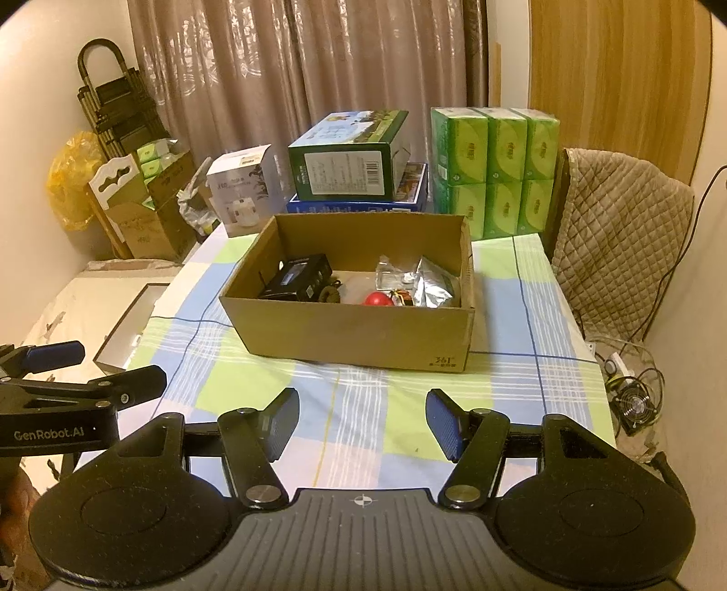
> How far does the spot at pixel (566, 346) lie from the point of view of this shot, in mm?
That's 460 millimeters.
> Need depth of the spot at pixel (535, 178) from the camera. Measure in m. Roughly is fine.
Looks like 0.57 meters.
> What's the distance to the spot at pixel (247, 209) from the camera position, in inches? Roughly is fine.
That's 28 inches.
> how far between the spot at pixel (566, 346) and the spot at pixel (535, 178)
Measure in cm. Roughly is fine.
Best guess: 34 centimeters.
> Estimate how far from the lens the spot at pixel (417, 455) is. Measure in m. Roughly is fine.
Approximately 0.38 meters.
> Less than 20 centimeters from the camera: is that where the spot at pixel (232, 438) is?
yes
